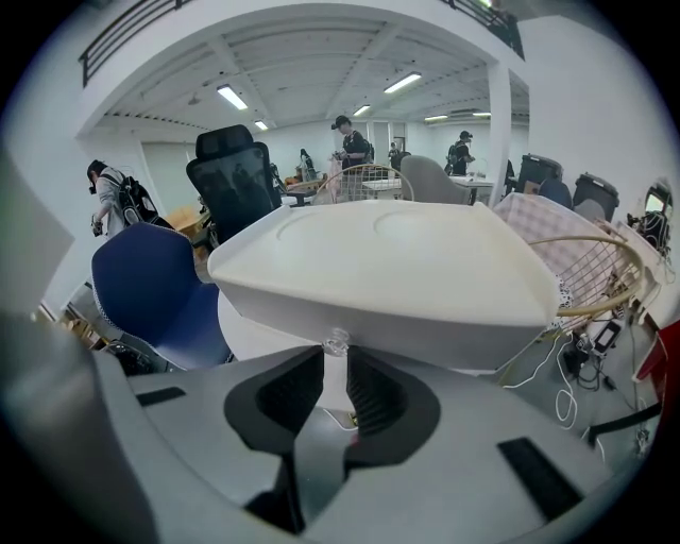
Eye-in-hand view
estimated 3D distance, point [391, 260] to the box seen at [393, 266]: 0.4 cm
